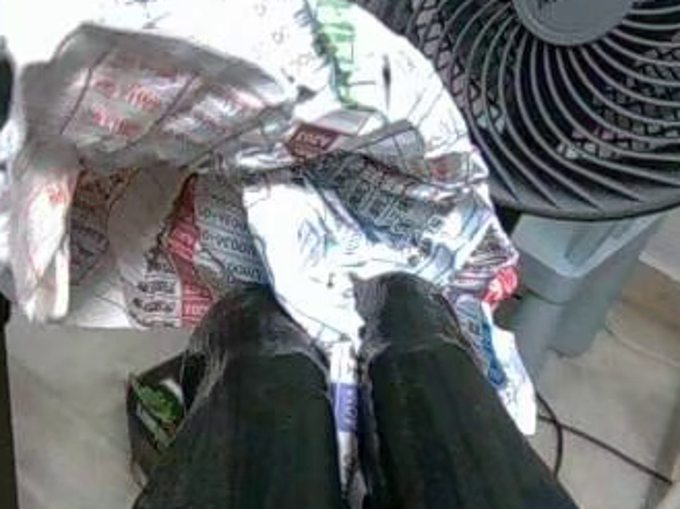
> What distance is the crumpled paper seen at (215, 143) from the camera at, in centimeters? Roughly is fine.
8 cm.
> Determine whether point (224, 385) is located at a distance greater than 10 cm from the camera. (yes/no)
No.
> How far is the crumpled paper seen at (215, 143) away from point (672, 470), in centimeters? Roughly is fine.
114 cm.
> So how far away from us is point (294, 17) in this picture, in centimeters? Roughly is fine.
8 cm.
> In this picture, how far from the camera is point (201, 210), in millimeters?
100 mm.
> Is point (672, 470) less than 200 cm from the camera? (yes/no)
Yes.
